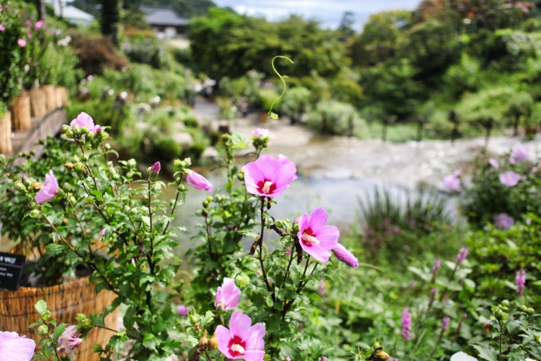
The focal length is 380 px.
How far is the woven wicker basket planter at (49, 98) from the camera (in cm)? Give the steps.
Endpoints: (47, 85), (53, 109)
Physical span ≈ 30.2 cm
Apparent span = √((53 − 47)² + (109 − 85)²) = 25 px
Distance = focal length × physical span ÷ apparent span = 380 × 30.2 ÷ 25 = 459.0 cm
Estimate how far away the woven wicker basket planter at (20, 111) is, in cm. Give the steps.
Endpoints: (23, 92), (25, 130)
Physical span ≈ 33.6 cm
Apparent span = √((25 − 23)² + (130 − 92)²) = 38 px
Distance = focal length × physical span ÷ apparent span = 380 × 33.6 ÷ 38 = 336.0 cm
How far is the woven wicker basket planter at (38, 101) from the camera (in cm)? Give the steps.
Endpoints: (37, 88), (39, 117)
Physical span ≈ 31.6 cm
Apparent span = √((39 − 37)² + (117 − 88)²) = 29 px
Distance = focal length × physical span ÷ apparent span = 380 × 31.6 ÷ 29 = 414.1 cm
